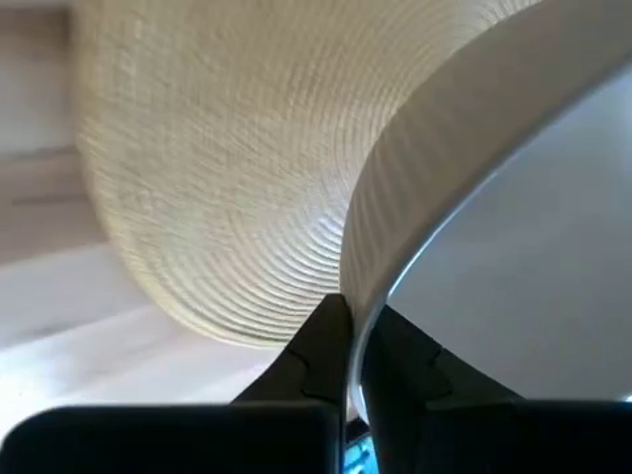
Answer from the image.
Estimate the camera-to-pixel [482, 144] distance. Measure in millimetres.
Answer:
69 millimeters.
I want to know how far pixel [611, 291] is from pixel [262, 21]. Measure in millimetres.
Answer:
164 millimeters.
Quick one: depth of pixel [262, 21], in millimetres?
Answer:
160 millimeters.
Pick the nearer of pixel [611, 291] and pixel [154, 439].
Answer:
Pixel [154, 439].
